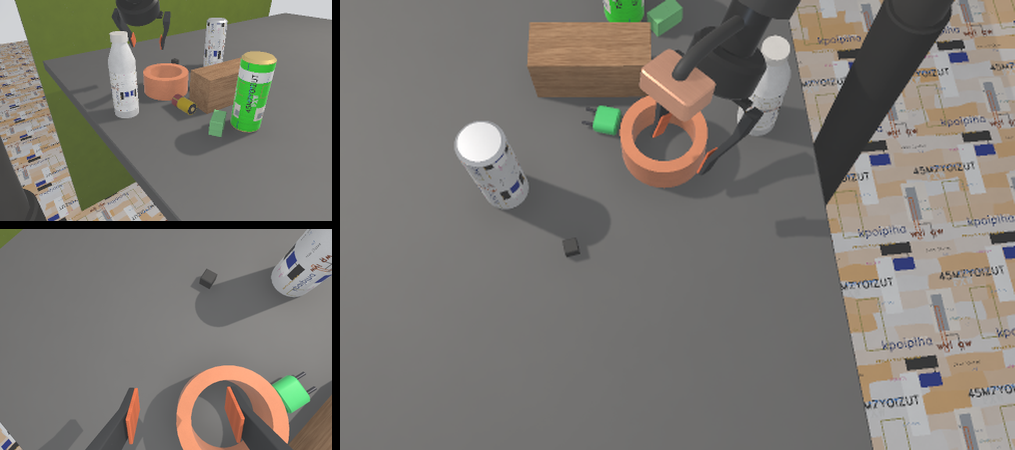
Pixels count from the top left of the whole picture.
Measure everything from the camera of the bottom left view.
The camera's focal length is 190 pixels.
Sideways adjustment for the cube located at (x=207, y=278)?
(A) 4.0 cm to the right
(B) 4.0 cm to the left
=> A
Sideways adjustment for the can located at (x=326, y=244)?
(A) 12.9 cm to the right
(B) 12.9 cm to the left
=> A
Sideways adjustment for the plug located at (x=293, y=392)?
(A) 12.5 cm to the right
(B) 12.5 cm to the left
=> A
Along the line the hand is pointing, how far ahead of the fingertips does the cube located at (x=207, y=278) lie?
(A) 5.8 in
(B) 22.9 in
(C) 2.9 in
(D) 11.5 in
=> A
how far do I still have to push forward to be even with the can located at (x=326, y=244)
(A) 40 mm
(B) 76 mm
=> B
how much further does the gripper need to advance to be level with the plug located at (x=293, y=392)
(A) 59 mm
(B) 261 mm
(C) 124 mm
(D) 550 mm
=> A
